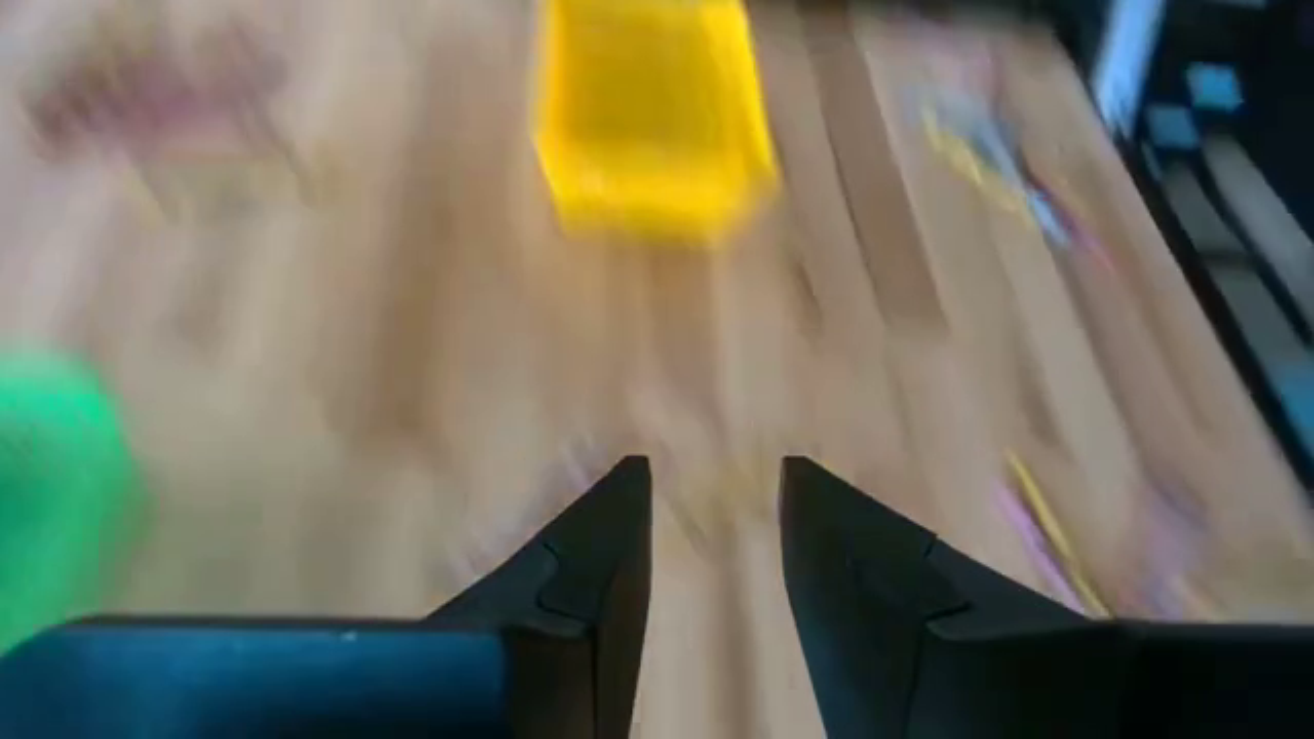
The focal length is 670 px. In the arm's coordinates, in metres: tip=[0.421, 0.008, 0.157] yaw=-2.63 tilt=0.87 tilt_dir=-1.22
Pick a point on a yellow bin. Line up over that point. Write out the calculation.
Yellow bin: at (653, 142)
Where the gripper would land: (610, 634)
Offset right in the image ≈ 0.016 m
Offset up in the image ≈ 0.269 m
Image right, in the arm's axes = (cos(yaw), sin(yaw)) = (cos(-2.63), sin(-2.63)) = (-0.872, -0.490)
Image up, in the arm's axes = (-sin(yaw), cos(yaw)) = (0.490, -0.872)
Move = offset right × image right + offset up × image up = 0.016 × (-0.872, -0.490) + 0.269 × (0.490, -0.872) = (0.118, -0.242) m
Goal = tip + move = (0.421, 0.008) + (0.118, -0.242) = (0.539, -0.234) m
Distance to move = √(0.118² + (-0.242)²) = 0.269 m
Lined up before the move (within 0.02 m)? 0.269 ≥ 0.02, so no
